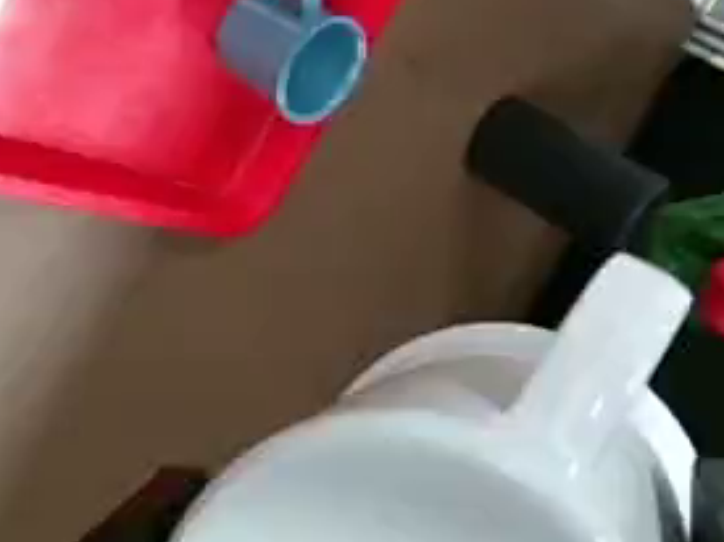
Input: From the camera's point of view, which is nearer: point (722, 222) or the free handle seen at (606, 348)?
Output: The free handle seen at (606, 348).
Input: Is it more than 600 millimetres from the camera to point (701, 77)?
Output: Yes.
Input: How far back from the lens is point (712, 522) in mm?
Output: 124 millimetres.
Input: Which is farther away in this picture, point (459, 253) or point (435, 48)?
Output: Point (459, 253).
Input: From point (435, 48), how far is point (698, 190) in mm?
Output: 610 millimetres.
